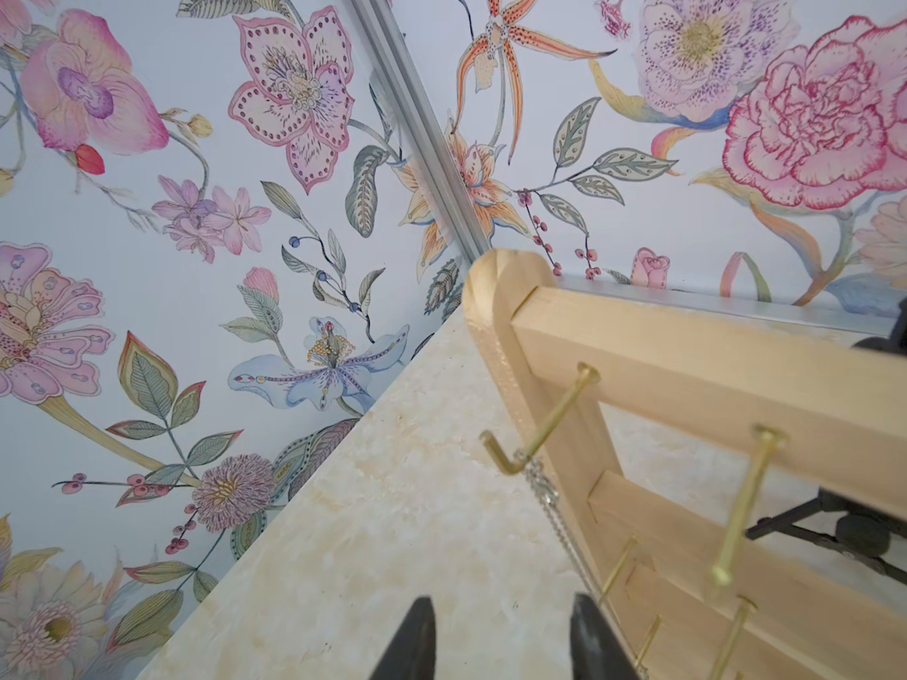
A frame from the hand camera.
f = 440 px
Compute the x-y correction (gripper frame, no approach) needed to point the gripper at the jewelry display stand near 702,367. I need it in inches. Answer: right 1.5, then up 2.0
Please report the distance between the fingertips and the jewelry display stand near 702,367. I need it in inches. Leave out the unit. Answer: 2.6
